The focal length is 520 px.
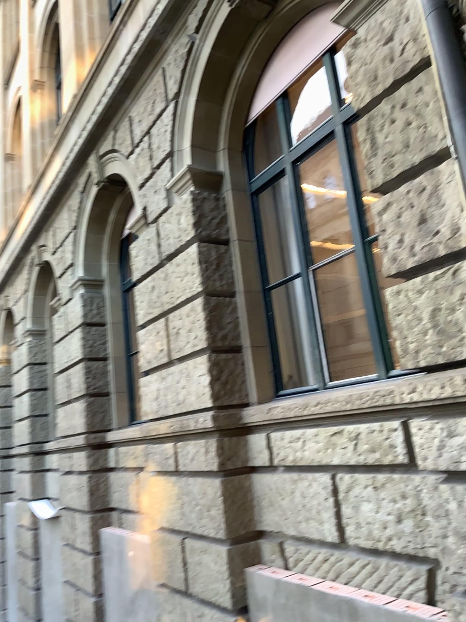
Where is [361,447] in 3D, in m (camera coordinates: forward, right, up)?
(3.30, 0.83, -0.91)

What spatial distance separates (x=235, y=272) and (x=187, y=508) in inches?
83.9

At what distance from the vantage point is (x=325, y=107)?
4.15 meters

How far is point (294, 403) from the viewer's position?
3.77m

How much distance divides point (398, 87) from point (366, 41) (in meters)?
0.43

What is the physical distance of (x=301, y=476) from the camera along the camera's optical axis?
12.4ft

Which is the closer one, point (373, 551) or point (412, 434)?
point (412, 434)

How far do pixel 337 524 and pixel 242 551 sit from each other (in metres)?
0.97

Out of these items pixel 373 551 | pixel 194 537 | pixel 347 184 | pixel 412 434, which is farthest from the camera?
pixel 194 537

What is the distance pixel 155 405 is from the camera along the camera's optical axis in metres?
4.95

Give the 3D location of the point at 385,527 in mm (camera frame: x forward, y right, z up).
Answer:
(3053, 912, -1319)

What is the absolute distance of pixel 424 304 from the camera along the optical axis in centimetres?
251

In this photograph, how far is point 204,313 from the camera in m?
4.47

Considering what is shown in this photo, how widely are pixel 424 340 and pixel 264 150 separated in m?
3.05

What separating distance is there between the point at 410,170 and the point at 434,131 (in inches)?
8.6

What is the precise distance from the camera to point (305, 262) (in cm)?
428

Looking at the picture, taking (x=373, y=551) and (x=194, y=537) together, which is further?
(x=194, y=537)

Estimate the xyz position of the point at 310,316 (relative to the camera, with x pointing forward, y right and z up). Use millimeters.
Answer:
(4207, 643, -94)

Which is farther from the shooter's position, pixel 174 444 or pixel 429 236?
pixel 174 444

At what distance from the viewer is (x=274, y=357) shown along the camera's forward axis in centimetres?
463

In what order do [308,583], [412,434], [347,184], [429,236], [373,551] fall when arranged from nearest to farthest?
[429,236]
[412,434]
[373,551]
[308,583]
[347,184]

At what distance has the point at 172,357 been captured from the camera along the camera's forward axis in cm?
477

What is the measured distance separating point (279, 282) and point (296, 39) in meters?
2.23
